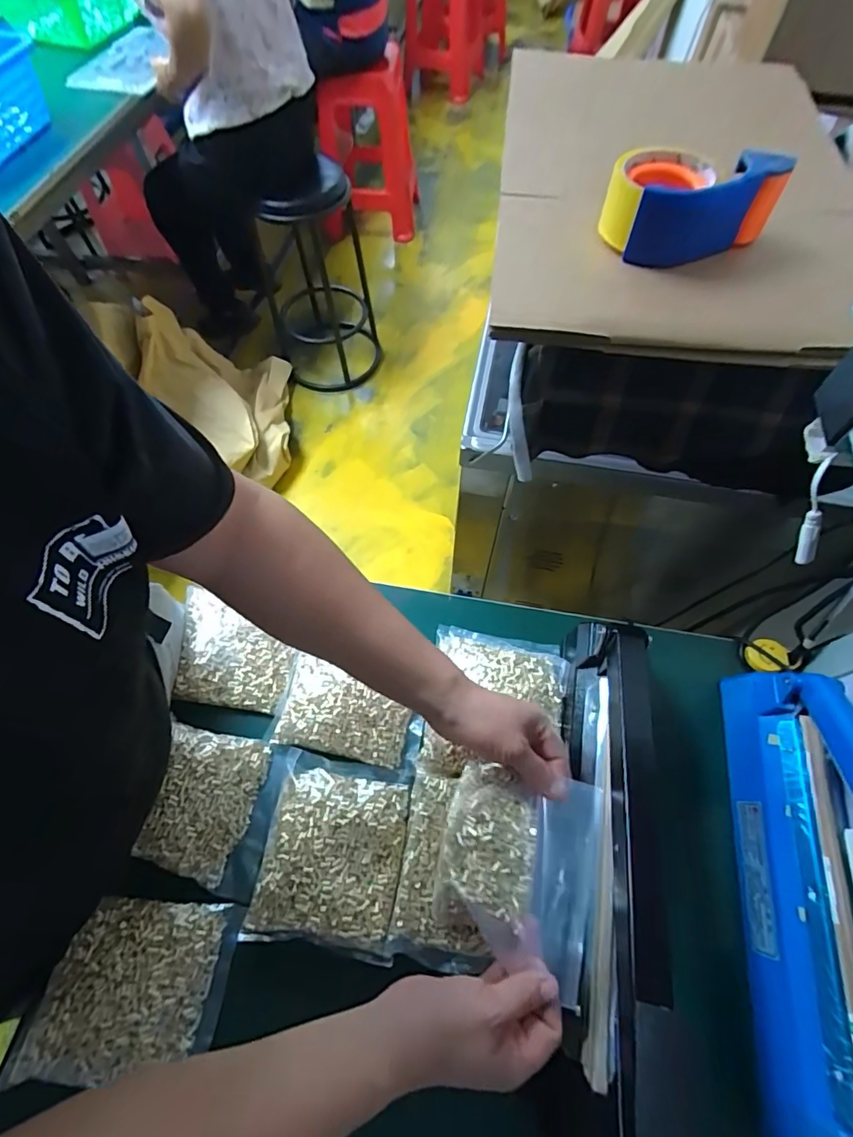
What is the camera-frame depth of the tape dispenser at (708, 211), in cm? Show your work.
Opposite edges: (603, 201), (776, 205)
Physical size across the line of sight: about 15.7 cm
Size in pixels = sqrt((776 - 603)^2 + (205 - 201)^2) = 173 px
Focal length: about 490 px
Distance = focal length * physical size / size in pixels = 490 * 15.7 / 173 = 44.5 cm
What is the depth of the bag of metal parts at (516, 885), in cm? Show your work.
Opposite edges: (592, 786), (561, 1006)
Physical size across the line of sight: about 19.6 cm
Size in pixels = sqrt((592 - 561)^2 + (1006 - 786)^2) = 222 px
Distance = focal length * physical size / size in pixels = 490 * 19.6 / 222 = 43.3 cm
